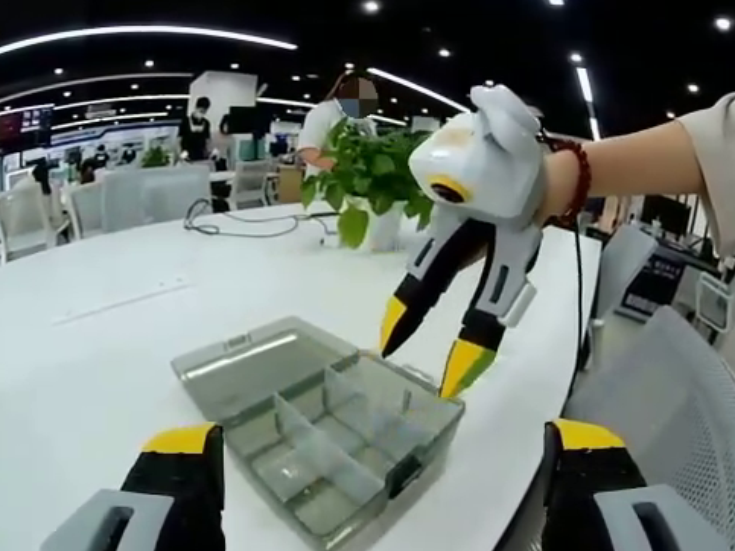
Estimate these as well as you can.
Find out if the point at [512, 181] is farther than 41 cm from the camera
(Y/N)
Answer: N.
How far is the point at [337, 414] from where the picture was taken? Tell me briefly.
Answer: Estimated at 28 cm.
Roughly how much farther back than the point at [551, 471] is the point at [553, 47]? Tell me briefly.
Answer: About 294 cm further away.
